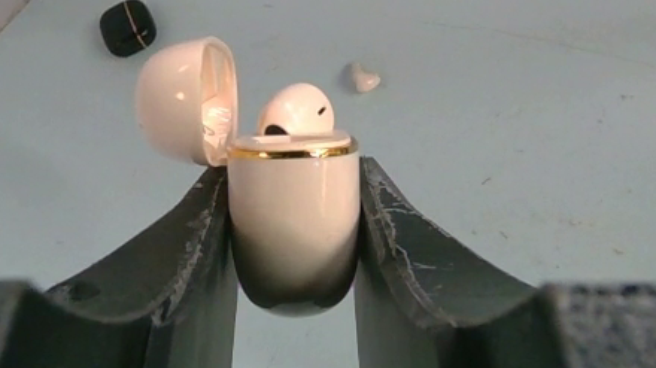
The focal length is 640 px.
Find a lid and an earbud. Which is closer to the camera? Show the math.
Lid: at (187, 81), depth ≈ 10.3 cm
Earbud: at (297, 115), depth ≈ 12.7 cm
Comparison: 10.3 < 12.7
Closer to the camera: lid
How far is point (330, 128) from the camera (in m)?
0.129
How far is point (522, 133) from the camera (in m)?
0.424
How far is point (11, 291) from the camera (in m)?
0.040
